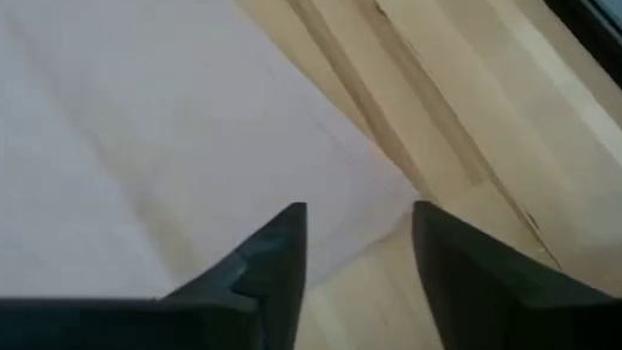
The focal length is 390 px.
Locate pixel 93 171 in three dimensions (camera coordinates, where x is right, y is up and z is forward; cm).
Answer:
(-10.2, 0.2, 18.3)

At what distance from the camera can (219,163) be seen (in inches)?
7.67

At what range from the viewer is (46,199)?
0.575ft

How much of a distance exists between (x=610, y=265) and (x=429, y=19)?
18.8 centimetres

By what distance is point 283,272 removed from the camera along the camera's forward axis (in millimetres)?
70

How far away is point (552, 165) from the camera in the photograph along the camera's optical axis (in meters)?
0.229

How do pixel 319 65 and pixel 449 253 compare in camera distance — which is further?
pixel 319 65

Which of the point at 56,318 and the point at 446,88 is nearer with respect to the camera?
the point at 56,318

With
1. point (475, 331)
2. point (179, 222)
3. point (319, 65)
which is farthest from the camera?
point (319, 65)

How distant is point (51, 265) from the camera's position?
0.543 feet

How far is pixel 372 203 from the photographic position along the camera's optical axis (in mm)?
200

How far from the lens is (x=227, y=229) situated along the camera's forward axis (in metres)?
0.183

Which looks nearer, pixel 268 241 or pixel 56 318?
pixel 56 318

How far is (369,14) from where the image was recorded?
25.3 cm

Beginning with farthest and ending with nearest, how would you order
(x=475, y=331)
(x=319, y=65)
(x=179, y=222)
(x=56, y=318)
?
(x=319, y=65) > (x=179, y=222) > (x=475, y=331) > (x=56, y=318)

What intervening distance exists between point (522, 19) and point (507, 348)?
29.0 centimetres

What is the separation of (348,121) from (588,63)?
198 mm

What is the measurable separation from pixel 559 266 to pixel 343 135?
13.6 centimetres

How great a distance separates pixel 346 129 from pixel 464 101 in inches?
3.27

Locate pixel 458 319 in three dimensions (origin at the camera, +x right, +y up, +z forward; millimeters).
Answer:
(30, -30, 78)

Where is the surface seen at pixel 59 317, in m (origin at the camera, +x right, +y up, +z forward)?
(-0.022, -0.013, 0.035)

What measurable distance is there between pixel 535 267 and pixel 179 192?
156mm

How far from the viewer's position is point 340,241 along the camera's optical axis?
189 mm
